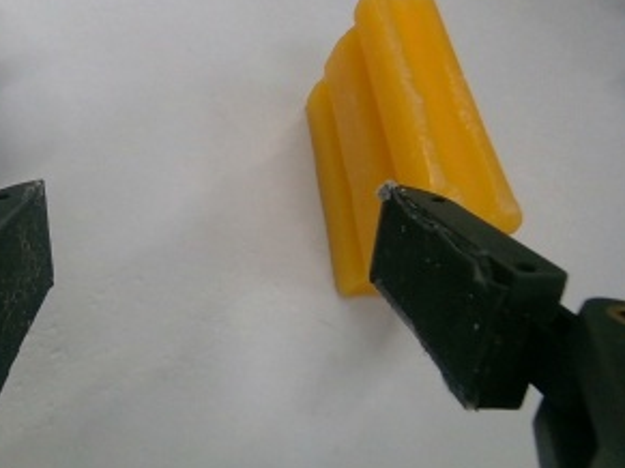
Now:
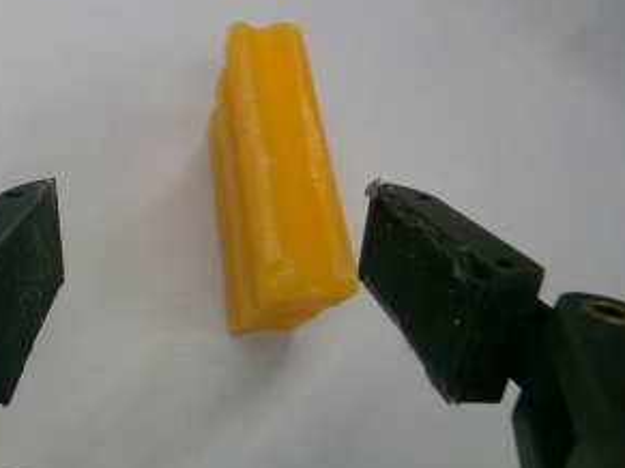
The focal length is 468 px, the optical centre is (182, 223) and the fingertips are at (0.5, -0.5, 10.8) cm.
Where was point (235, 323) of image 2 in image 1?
[342, 286]
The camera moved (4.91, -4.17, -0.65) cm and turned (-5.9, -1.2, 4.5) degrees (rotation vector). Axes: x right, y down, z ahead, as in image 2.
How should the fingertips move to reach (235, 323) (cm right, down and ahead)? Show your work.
Same point in image 1: (342, 286)
Lens distortion: small
With the camera's turn undone = (342, 286) rotated by (5.9, 1.2, -4.5) degrees = (354, 225)
Parallax in x = 354 - 235 = 119 px
Pixels from centre = 354 - 182 = 172 px
Depth = (focal length · move right - pixels from centre · move ahead) / parallax = (468 · 4.91 - 172 · (-0.65)) / 119 = (2297.88 - (-111.8)) / 119 = 2409.68 / 119 = 20.2 cm
Right of the camera = (x - centre x) · depth / focal length = (235 - 182) · 20.2 / 468 = 2.3 cm
Down from the camera = (y - centre y) · depth / focal length = (323 - 223) · 20.2 / 468 = 4.3 cm
Offset = (right, down, depth) - fingertips = (2.3, 4.3, 20.2) - (0.5, -0.5, 10.8) = (1.8, 4.8, 9.4) cm
Between the fingers? no
